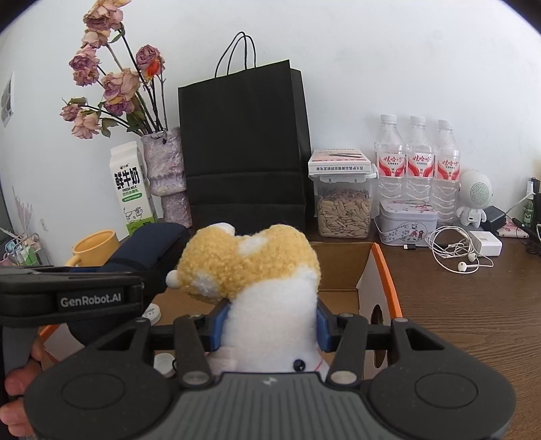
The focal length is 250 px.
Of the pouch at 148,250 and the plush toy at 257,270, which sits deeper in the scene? The pouch is further.
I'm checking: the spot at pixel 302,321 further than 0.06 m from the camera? yep
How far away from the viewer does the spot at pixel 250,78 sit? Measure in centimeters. About 37.7 cm from the camera.
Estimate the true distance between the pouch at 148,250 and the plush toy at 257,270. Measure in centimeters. Approximately 11.3 cm.
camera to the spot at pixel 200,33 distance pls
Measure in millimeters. Somewhere near 435 mm.
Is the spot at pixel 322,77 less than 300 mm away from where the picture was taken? nope
